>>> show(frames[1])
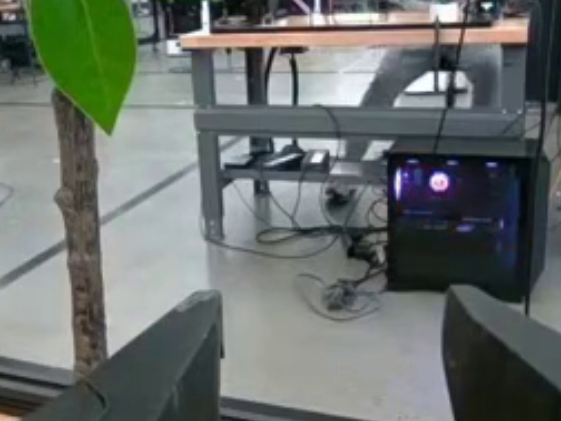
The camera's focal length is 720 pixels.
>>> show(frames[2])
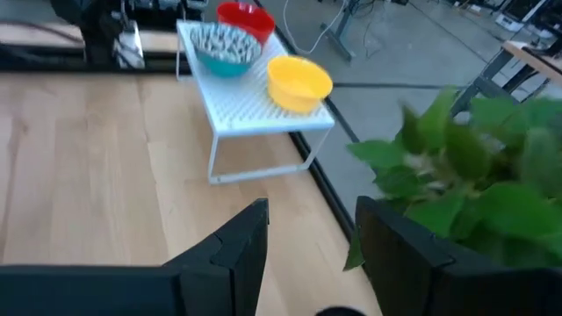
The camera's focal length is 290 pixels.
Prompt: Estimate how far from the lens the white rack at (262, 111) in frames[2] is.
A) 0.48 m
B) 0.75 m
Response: A

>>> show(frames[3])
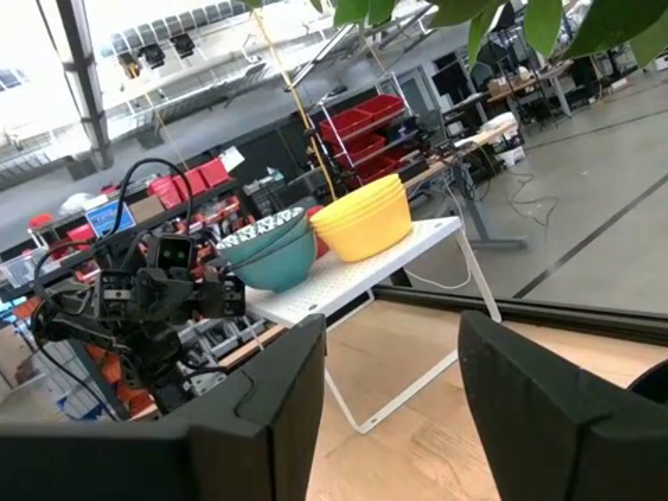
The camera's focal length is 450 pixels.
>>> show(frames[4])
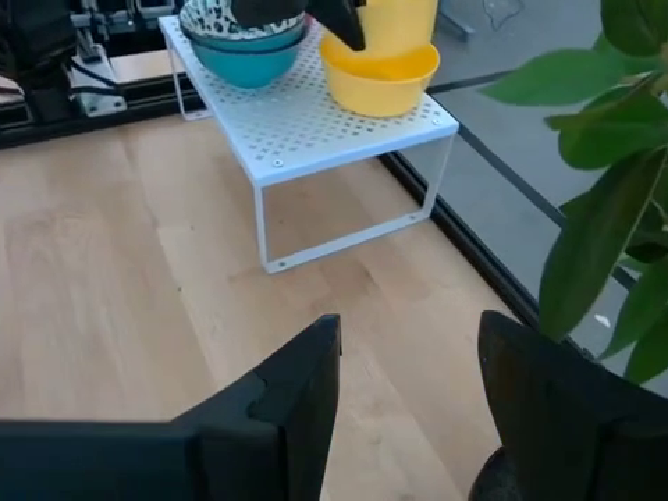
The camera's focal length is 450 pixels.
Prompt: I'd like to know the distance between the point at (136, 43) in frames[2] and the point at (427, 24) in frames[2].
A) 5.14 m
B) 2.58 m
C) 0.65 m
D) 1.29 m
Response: A

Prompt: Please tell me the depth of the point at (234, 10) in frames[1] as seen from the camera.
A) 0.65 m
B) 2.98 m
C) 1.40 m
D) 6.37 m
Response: B

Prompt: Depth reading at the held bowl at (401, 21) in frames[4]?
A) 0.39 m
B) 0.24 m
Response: A

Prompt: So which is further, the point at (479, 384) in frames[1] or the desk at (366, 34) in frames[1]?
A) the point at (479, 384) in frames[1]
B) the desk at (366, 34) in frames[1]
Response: B

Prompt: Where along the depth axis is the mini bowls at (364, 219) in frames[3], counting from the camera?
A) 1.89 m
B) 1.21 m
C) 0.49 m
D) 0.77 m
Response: C

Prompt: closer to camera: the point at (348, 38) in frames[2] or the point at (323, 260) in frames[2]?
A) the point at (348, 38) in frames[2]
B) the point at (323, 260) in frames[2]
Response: B

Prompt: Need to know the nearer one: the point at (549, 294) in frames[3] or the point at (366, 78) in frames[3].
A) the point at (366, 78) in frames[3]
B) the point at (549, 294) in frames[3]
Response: B

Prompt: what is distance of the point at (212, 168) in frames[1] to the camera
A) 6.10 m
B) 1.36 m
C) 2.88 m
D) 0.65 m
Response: C

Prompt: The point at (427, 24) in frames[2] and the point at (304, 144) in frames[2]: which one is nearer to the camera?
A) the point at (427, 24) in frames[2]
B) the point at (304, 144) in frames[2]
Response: B

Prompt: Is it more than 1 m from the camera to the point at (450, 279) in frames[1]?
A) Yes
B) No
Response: A

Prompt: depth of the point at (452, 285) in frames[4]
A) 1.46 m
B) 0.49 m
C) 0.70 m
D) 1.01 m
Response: B

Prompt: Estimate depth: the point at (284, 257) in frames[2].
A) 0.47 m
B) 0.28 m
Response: A

